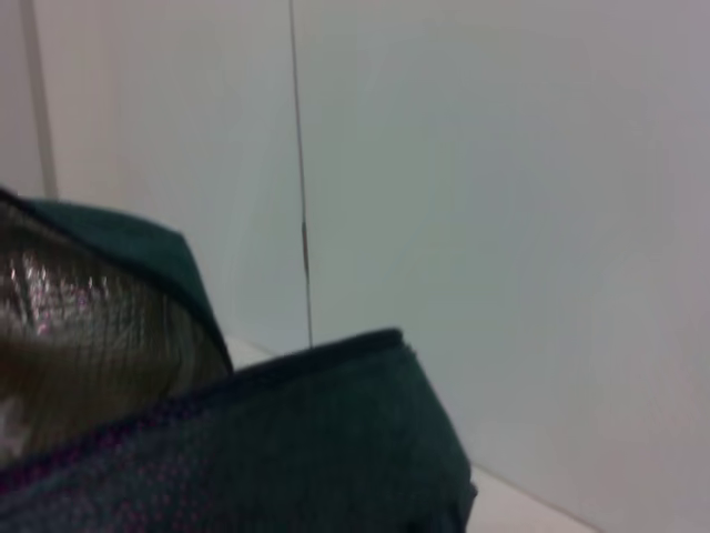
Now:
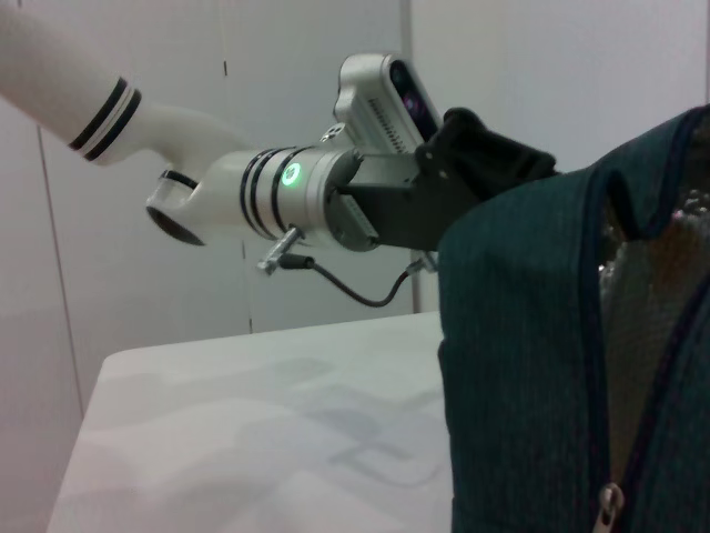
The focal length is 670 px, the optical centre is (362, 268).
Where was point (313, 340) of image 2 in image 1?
out of view
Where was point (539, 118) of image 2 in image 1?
[147, 147]
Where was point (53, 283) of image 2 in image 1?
out of view
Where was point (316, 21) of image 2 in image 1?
out of view
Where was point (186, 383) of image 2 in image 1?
out of view
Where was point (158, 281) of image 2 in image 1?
out of view
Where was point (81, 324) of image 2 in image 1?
out of view
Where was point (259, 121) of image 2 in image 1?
out of view
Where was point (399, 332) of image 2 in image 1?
out of view
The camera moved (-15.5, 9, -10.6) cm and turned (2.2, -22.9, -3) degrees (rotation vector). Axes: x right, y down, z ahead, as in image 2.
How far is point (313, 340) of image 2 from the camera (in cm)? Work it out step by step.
In image 1: out of view, so can't triangulate
Depth by eye ≈ 68.1 cm
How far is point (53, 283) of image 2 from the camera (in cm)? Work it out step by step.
In image 1: out of view, so can't triangulate
Depth by eye ≈ 132.9 cm
